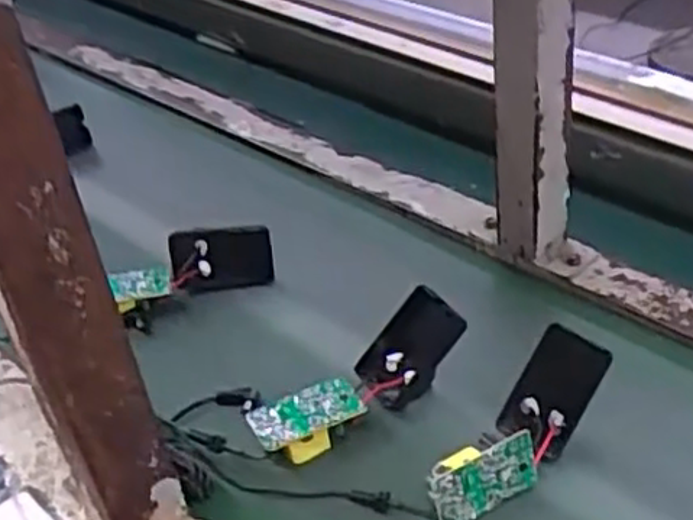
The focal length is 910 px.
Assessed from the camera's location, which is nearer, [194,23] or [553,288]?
[553,288]

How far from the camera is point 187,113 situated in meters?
1.012

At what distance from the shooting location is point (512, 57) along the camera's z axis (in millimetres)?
633

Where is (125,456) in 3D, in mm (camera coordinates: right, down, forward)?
(-109, 99, 472)

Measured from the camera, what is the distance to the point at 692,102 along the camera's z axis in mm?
794

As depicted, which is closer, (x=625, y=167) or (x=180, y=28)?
(x=625, y=167)

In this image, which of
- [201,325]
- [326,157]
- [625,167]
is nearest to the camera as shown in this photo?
[201,325]

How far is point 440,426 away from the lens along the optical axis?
0.552 meters

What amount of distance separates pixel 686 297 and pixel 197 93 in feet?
1.932

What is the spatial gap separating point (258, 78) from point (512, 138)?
49.8 centimetres

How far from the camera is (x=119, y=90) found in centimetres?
107.4

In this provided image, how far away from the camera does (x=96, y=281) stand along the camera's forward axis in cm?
42.6

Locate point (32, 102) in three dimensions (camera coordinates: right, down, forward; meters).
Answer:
(-0.119, -0.060, 0.381)

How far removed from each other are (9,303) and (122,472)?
111 millimetres

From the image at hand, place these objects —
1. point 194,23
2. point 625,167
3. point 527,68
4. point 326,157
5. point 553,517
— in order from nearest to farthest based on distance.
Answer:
point 553,517, point 527,68, point 625,167, point 326,157, point 194,23

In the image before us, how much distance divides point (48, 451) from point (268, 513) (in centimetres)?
14.9

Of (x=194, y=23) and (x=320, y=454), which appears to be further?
(x=194, y=23)

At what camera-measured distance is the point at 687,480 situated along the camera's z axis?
497 mm

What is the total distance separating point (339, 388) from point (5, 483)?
0.196m

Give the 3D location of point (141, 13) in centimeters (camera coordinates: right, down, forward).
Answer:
(-26.1, -32.0, 127.0)

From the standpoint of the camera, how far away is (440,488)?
47.3 cm

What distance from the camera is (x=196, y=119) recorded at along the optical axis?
3.285 feet

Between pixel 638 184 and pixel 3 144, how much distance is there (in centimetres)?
53.2
